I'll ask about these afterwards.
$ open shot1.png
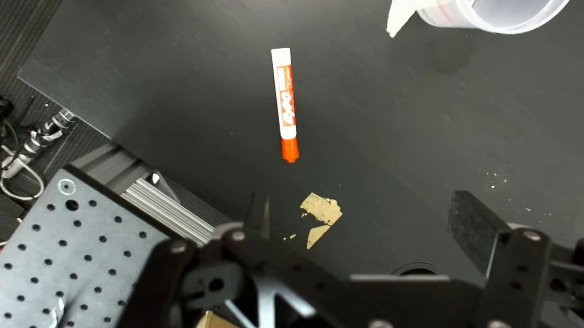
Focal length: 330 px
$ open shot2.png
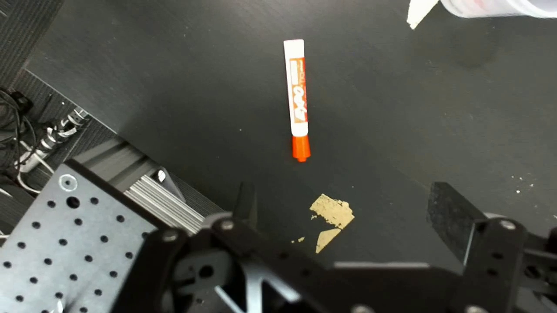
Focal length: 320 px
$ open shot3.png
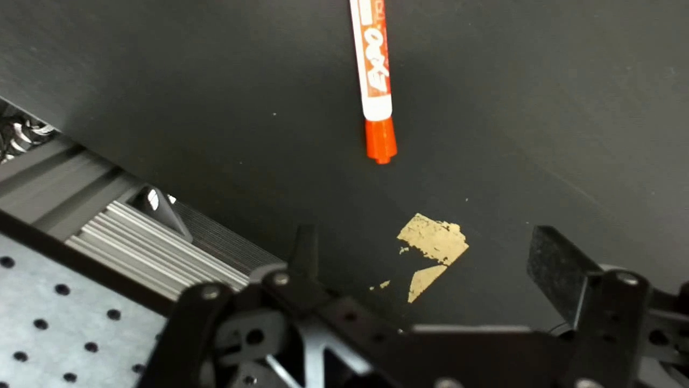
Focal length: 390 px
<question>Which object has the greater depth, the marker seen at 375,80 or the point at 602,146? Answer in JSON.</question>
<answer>{"result": "point at 602,146"}</answer>
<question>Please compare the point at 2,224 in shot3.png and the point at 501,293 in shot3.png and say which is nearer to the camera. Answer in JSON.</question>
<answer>{"result": "point at 2,224 in shot3.png"}</answer>
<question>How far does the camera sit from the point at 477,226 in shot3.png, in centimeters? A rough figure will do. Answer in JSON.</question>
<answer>{"result_cm": 29}</answer>
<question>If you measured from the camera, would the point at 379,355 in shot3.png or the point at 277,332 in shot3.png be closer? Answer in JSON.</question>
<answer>{"result": "point at 379,355 in shot3.png"}</answer>
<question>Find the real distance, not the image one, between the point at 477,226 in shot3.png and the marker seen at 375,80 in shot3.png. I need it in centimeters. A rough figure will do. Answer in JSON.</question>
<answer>{"result_cm": 13}</answer>
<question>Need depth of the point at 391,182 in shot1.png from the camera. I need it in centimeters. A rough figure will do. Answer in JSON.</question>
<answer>{"result_cm": 41}</answer>
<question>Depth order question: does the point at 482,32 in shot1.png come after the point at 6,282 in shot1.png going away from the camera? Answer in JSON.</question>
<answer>{"result": true}</answer>
